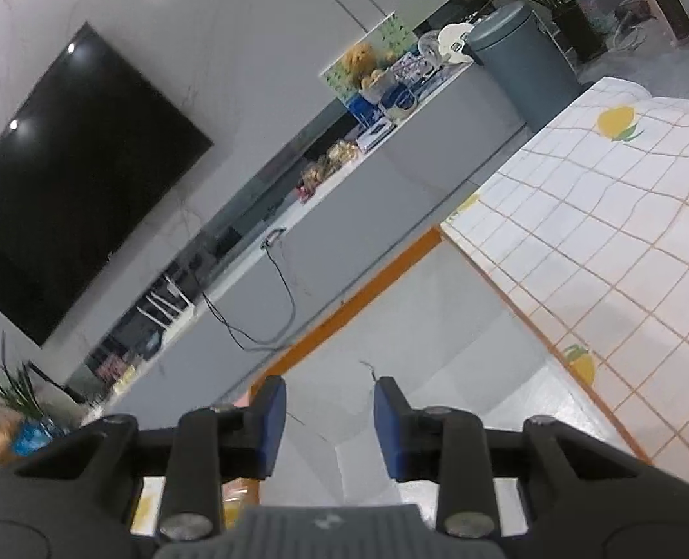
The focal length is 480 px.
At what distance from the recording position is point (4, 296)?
5.509 feet

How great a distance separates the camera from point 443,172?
1.58 meters

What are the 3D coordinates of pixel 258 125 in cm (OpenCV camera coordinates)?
(-31.3, -56.0, 168.6)

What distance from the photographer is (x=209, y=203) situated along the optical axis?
1771mm

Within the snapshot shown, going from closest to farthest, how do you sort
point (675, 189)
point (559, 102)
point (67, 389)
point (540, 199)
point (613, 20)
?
point (675, 189), point (540, 199), point (559, 102), point (613, 20), point (67, 389)

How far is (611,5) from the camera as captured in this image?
1587 millimetres

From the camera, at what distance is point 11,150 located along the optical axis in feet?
4.85

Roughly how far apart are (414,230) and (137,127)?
103.5 cm

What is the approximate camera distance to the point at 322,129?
1.75 metres

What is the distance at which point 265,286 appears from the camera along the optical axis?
165.1cm

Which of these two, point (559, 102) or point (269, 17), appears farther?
point (269, 17)

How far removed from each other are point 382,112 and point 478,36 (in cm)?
47.2

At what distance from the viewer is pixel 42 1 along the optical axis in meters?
1.35

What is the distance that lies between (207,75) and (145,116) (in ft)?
0.88

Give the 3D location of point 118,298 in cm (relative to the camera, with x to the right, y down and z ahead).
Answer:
(-93.5, 8.1, 185.9)

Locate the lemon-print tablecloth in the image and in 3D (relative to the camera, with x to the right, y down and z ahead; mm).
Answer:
[660, 290], at (229, 9, 297)

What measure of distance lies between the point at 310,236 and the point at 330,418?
121.6 cm

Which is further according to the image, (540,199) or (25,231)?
(25,231)
